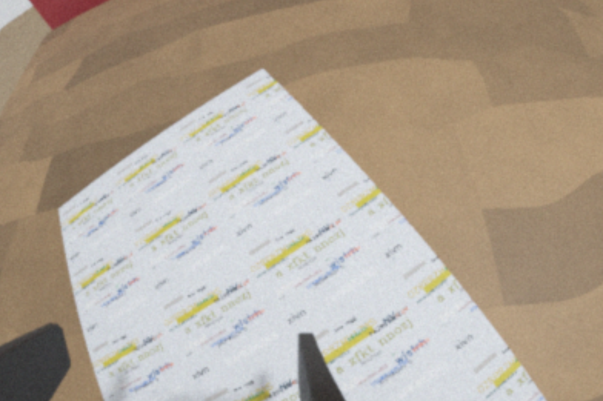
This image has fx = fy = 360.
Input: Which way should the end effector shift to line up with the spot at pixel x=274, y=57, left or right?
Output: Should be right.
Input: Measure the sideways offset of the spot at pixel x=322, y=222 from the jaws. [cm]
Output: 5.7 cm to the right.
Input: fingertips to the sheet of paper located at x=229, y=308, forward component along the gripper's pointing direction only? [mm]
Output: 96 mm from the fingertips.
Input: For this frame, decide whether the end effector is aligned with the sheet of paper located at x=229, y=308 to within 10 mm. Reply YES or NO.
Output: NO.
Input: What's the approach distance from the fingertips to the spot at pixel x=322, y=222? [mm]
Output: 112 mm in the pointing direction.
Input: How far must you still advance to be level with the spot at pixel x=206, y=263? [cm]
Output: I'd say 11.6 cm.
